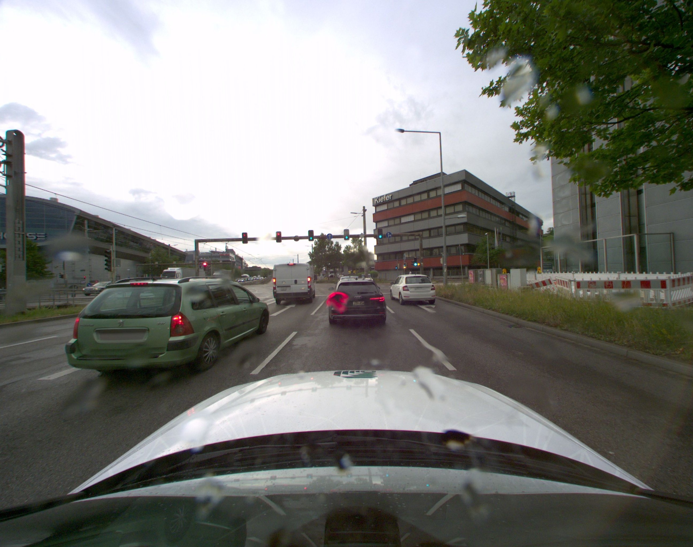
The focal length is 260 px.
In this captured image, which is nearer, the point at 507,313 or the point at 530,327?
the point at 530,327

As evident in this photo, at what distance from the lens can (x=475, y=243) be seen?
47549mm

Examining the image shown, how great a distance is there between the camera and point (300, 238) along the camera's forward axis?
25.3 meters

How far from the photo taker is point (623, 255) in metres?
18.0

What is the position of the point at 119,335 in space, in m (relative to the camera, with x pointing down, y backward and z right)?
(0.85, -3.55, -3.17)

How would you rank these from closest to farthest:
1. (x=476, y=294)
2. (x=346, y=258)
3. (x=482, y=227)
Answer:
1. (x=476, y=294)
2. (x=346, y=258)
3. (x=482, y=227)

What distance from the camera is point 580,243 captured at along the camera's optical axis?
2107cm

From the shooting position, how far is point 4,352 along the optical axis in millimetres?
5488

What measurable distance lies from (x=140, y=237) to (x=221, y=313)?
9776 cm

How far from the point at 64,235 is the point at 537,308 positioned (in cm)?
7525

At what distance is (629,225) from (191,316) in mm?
26053

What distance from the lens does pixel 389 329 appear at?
7.17m

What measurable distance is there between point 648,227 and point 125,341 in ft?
84.4

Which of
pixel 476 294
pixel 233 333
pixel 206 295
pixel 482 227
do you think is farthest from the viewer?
pixel 482 227

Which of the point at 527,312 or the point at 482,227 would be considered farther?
the point at 482,227

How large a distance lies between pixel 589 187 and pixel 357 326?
21.5ft

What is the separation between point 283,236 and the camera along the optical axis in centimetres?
2532

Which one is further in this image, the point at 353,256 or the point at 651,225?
the point at 353,256

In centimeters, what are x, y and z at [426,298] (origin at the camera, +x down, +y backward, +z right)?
(123, -1223, 355)

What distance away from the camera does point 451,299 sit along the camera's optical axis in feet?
42.3

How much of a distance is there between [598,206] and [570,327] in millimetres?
19916

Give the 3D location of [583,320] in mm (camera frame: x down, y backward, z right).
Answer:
(1135, -6147, 5503)

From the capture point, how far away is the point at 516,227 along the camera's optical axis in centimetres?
6745
